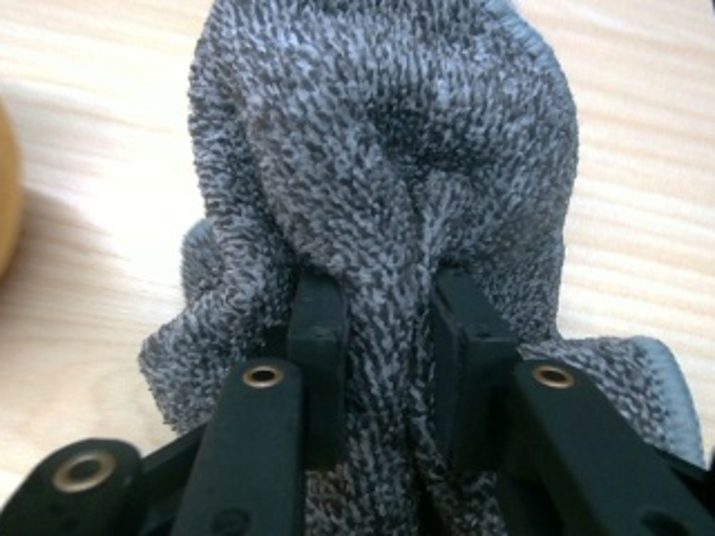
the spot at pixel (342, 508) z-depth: 0.084 meters
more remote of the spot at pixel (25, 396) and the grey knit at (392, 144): the spot at pixel (25, 396)
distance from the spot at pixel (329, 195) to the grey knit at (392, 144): 0.016 meters
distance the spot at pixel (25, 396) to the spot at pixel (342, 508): 0.111 meters
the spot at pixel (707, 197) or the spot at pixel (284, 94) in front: the spot at pixel (284, 94)
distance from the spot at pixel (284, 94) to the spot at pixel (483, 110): 0.035 meters
